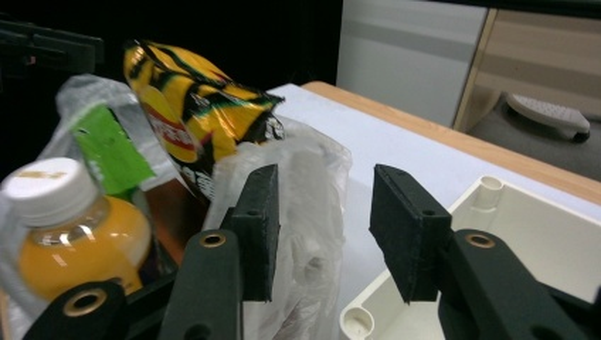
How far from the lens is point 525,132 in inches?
61.56

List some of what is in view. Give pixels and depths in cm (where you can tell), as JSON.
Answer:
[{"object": "bottle", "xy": [64, 227], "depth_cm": 14.0}, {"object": "film", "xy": [325, 191]}]

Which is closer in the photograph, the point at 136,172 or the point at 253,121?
the point at 253,121

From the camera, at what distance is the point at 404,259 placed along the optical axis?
0.080 meters

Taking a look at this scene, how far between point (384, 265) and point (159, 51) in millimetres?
252

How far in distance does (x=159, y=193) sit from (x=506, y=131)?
1.784 m

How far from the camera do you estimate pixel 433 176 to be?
0.388 meters

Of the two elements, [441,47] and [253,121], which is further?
[441,47]

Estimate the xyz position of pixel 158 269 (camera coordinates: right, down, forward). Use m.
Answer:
(-0.085, 0.060, 0.184)

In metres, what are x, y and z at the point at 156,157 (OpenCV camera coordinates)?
(-0.156, -0.013, 0.335)

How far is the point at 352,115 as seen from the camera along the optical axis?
1.708 ft

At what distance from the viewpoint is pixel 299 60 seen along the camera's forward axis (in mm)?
1531

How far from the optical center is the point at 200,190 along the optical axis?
0.769 feet

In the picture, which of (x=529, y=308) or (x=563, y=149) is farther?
(x=563, y=149)

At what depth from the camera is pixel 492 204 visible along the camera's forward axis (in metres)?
0.258

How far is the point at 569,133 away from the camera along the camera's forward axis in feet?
5.046

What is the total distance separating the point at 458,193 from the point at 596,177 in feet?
4.545

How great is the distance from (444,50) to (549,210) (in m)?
1.286
